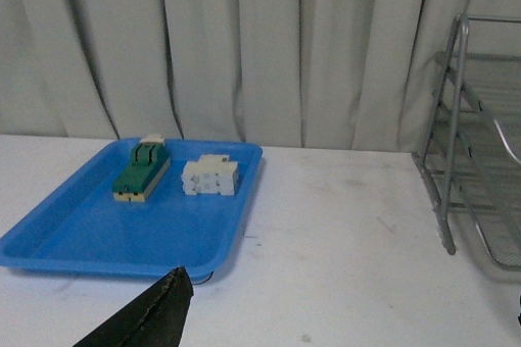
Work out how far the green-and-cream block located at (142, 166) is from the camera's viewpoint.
about 63 centimeters
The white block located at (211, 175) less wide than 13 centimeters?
yes
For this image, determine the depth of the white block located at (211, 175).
about 59 centimeters
